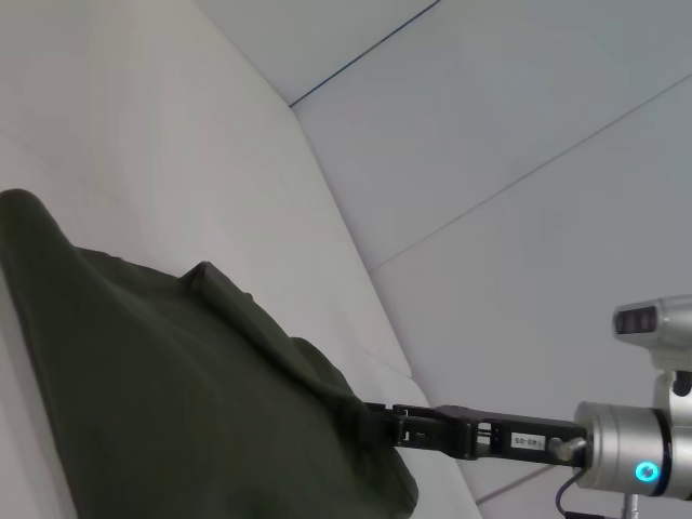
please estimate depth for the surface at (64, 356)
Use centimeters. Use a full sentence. The distance from the camera to the surface at (64, 356) is 31.4 centimeters.
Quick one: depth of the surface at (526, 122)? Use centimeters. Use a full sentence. The surface at (526, 122) has a depth from the camera of 100.6 centimeters.
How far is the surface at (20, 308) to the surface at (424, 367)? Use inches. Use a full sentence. The estimated distance from the surface at (424, 367) to the surface at (20, 308) is 28.2 inches.
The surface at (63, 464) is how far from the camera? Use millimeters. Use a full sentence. Looking through the camera, the surface at (63, 464) is about 281 millimeters away.
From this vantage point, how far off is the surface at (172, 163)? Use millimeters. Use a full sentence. In this image, the depth of the surface at (172, 163) is roughly 575 millimeters.
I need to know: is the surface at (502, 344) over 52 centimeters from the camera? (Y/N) Y
